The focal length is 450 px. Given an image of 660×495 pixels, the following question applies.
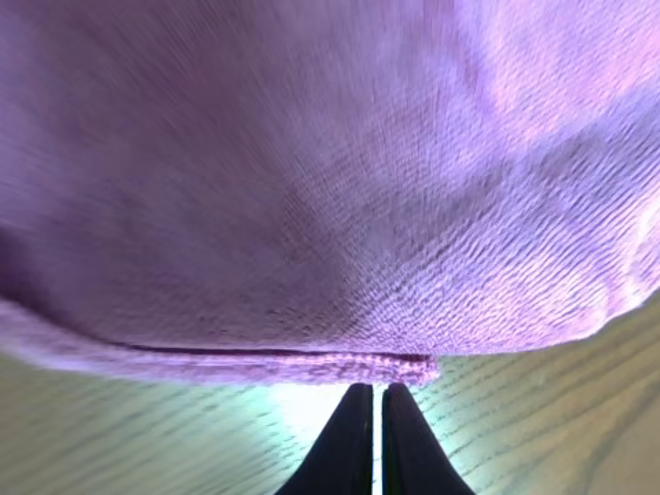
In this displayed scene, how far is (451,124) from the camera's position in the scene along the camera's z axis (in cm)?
12.4

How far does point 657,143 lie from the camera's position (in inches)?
5.19

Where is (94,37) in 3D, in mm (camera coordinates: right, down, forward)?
(-54, -49, 109)

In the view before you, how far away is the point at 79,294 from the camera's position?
0.111m

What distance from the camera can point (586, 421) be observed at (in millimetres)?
165

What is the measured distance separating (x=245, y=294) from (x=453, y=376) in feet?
0.257

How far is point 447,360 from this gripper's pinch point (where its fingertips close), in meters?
0.060

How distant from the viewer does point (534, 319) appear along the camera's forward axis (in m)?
0.127

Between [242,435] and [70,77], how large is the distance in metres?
0.107

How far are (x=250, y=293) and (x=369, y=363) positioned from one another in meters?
0.038

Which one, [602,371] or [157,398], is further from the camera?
[602,371]

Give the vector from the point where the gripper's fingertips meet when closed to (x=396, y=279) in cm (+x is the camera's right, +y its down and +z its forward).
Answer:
(0.9, -2.5, 2.4)

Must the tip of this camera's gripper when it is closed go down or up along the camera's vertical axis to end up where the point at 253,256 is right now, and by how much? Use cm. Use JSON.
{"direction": "up", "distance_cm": 3.2}

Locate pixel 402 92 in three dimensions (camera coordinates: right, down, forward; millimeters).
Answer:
(20, -42, 121)

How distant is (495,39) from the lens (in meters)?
0.122

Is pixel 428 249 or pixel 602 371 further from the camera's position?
pixel 602 371

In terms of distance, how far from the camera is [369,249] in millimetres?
118

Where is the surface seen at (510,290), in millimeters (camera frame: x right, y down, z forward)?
(52, 12, 124)

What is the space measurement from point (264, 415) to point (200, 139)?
8.3 centimetres

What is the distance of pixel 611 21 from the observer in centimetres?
12.7

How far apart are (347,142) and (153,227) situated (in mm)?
54

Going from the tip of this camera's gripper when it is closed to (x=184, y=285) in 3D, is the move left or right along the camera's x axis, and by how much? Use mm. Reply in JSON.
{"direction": "left", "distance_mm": 44}

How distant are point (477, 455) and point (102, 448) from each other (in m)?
0.123

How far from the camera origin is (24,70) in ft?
0.356

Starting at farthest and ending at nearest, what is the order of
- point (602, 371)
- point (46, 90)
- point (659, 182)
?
1. point (602, 371)
2. point (659, 182)
3. point (46, 90)

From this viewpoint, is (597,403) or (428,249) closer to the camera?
(428,249)

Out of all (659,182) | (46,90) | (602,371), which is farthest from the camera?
(602,371)
